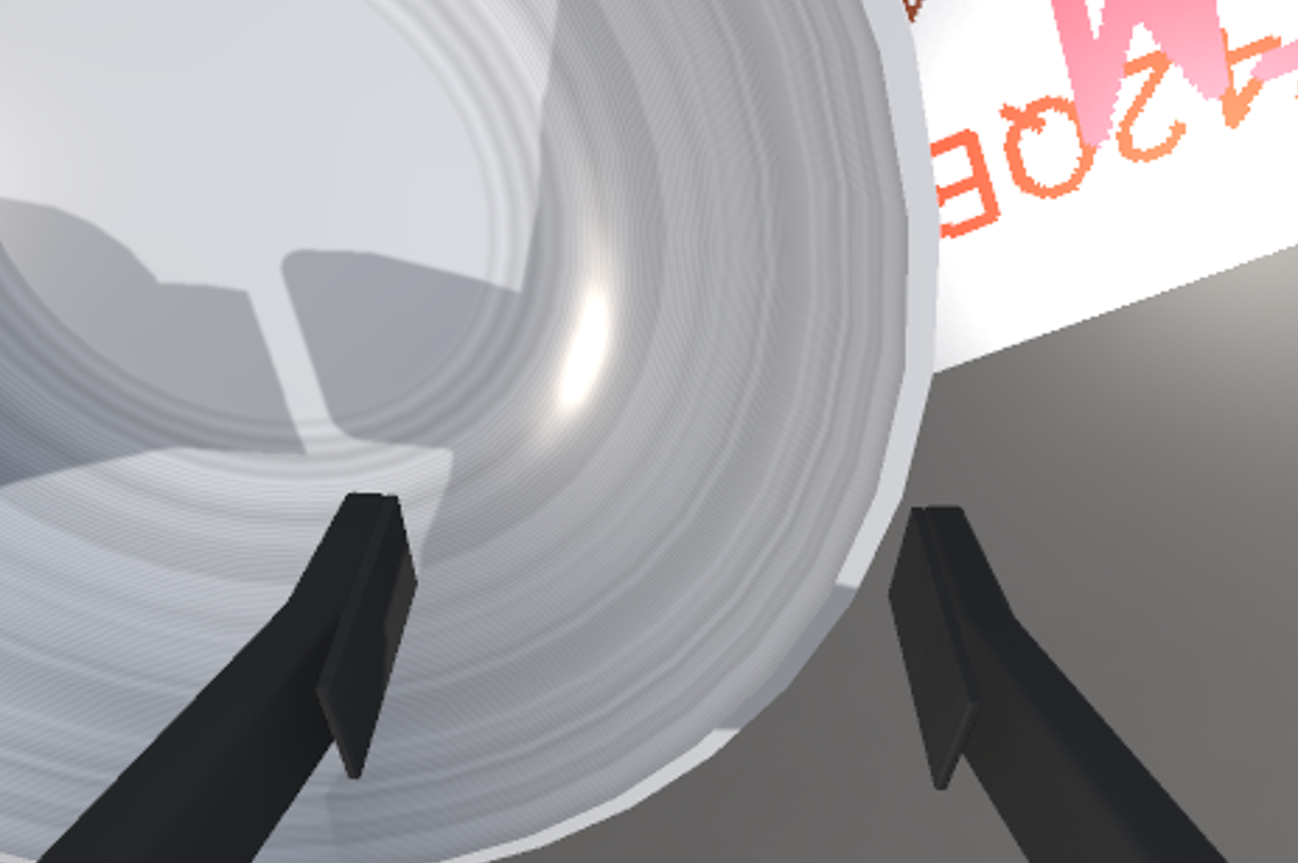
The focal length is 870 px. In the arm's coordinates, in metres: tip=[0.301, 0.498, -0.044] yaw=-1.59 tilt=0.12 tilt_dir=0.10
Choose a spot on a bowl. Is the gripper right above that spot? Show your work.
Bowl: pixel (320, 228)
Spot straight below the gripper: (655, 527)
Gap right in the picture ≈ -0.056 m
Gap up in the picture ≈ 0.039 m
Picture right, in the arm's axes = (cos(yaw), sin(yaw)) = (cos(-1.59), sin(-1.59)) = (-0.019, -1.000)
Picture up, in the arm's axes = (-sin(yaw), cos(yaw)) = (1.000, -0.019)
Move = gap right · picture right + gap up · picture up = -0.056 · (-0.019, -1.000) + 0.039 · (1.000, -0.019) = (0.040, 0.055) m
New position = tip + move = (0.301, 0.498) + (0.040, 0.055) = (0.341, 0.553) m
Length of the move = √(0.040² + 0.055²) = 0.068 m
Lined up (within 0.02 m)? 0.068 ≥ 0.02, so no
